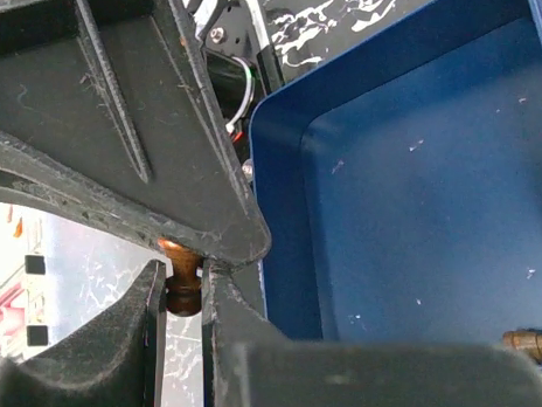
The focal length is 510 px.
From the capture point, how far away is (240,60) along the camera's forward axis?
1.444 ft

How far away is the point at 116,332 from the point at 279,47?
1.256ft

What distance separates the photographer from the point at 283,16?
0.437 m

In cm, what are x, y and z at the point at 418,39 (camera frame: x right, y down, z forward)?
(8.4, -9.5, 30.4)

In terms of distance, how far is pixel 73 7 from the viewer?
122mm

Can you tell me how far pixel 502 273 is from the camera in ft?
0.928

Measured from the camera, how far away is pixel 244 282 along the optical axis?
418 millimetres

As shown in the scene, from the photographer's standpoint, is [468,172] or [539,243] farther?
[468,172]

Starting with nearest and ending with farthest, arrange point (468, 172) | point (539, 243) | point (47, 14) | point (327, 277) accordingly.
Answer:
point (47, 14) < point (539, 243) < point (468, 172) < point (327, 277)

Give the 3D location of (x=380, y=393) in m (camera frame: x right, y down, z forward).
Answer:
(0.007, 0.012, 0.033)

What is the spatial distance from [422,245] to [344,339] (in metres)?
0.082

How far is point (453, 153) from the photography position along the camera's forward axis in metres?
0.312

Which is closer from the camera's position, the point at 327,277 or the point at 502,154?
the point at 502,154

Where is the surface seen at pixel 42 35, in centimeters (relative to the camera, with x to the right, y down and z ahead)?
(-5.9, -4.3, 12.5)

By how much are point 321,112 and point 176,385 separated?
0.280 m

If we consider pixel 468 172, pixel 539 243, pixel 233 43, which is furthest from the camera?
pixel 233 43

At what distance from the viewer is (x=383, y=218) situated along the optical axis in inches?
13.34

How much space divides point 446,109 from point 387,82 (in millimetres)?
48

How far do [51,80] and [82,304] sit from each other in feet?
1.822

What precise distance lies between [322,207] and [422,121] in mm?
91

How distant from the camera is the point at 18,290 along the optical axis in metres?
0.745

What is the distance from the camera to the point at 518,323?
274 millimetres

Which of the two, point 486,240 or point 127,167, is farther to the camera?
point 486,240
